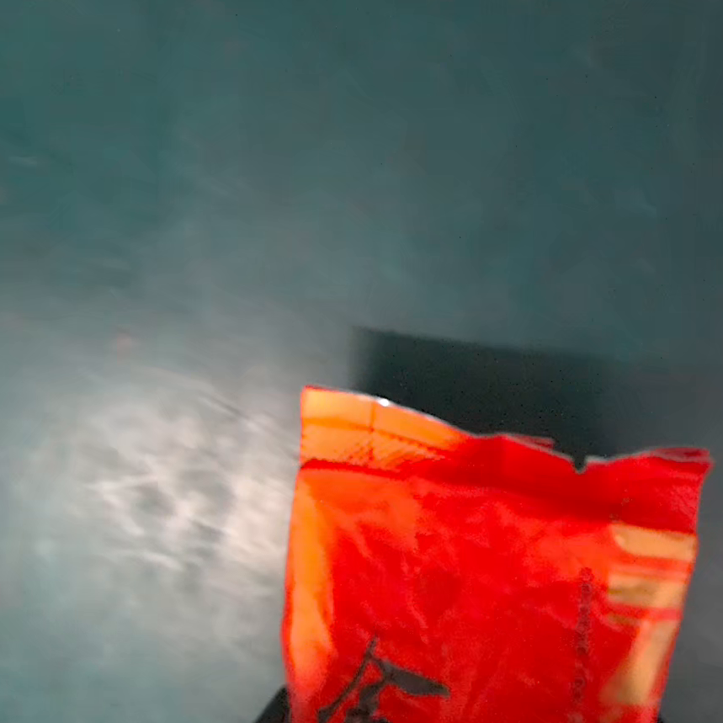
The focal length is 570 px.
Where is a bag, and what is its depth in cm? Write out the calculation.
Pixel: (406, 688)
Endpoints: (284, 647), (657, 705)
Span in the image = √((657 - 284)² + (705 - 647)²) = 377 px
True span ≈ 4.4 cm
Distance from the camera = focal length · true span / span in the image = 570 · 4.4 / 377 = 6.7 cm
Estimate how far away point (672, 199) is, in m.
0.088
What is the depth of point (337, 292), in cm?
9.1
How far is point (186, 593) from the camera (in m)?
0.101
